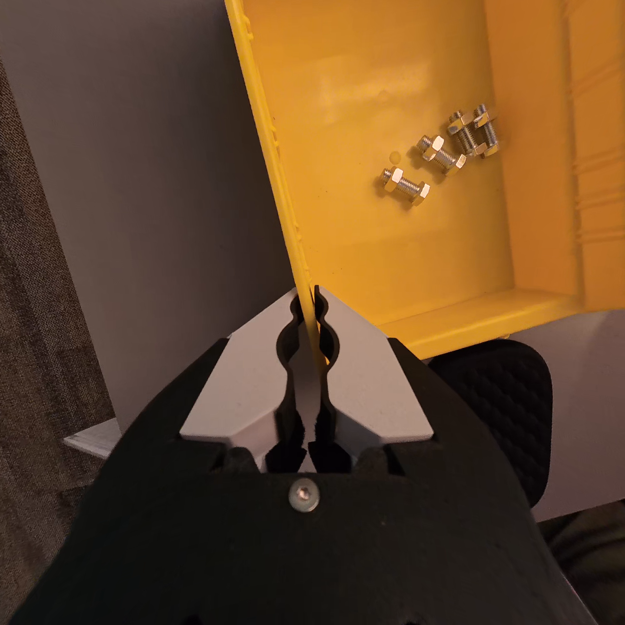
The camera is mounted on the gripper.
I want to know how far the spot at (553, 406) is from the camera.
268 millimetres
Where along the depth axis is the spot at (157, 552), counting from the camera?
43 millimetres
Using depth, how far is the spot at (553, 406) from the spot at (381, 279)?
230 millimetres
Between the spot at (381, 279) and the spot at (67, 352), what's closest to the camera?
the spot at (381, 279)
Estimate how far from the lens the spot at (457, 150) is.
212 millimetres
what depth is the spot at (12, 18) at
169 millimetres
